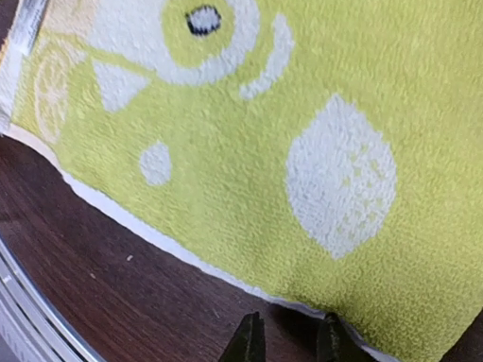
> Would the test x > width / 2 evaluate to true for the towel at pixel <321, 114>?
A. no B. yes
B.
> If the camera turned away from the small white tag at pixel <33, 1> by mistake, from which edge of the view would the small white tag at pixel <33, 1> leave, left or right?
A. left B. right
A.
